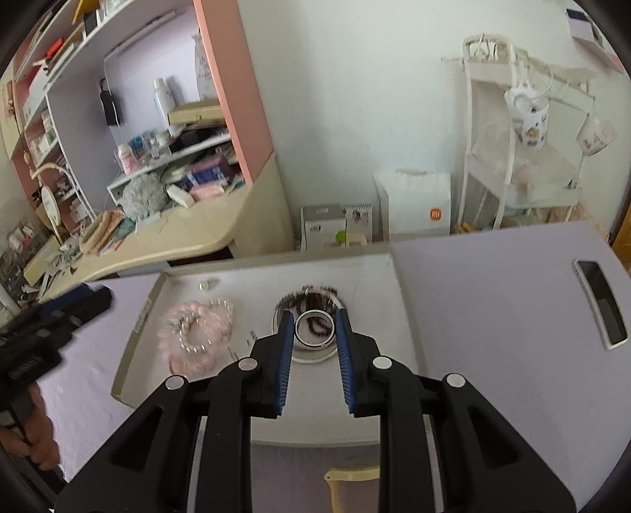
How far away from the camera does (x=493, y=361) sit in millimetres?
156

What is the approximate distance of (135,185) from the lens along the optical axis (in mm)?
456

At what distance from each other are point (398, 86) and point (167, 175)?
68.4 centimetres

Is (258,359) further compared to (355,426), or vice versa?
(355,426)

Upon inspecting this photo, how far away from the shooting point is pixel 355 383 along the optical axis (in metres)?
0.07

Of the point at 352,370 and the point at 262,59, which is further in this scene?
the point at 262,59

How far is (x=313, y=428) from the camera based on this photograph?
0.15 metres

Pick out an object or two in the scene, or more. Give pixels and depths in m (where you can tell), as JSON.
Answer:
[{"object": "white rack", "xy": [513, 138]}, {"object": "small silver ring", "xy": [204, 285]}, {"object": "shallow grey tray", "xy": [398, 300], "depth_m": 0.220}, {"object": "dark ring-shaped bangle", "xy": [314, 328]}, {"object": "phone", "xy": [602, 304]}]

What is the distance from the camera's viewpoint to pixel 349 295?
0.24m

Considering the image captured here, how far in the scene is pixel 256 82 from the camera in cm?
53.3

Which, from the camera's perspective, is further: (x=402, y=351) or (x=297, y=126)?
(x=297, y=126)

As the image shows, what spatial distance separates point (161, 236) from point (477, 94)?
0.86 m

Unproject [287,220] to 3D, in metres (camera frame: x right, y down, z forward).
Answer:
(-0.089, -0.116, 0.783)

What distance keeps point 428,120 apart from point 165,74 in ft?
2.69

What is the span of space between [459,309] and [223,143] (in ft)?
1.92

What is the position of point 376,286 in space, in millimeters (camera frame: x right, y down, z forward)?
(61, 30, 238)

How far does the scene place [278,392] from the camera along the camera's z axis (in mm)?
67

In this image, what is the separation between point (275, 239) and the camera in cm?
63.5
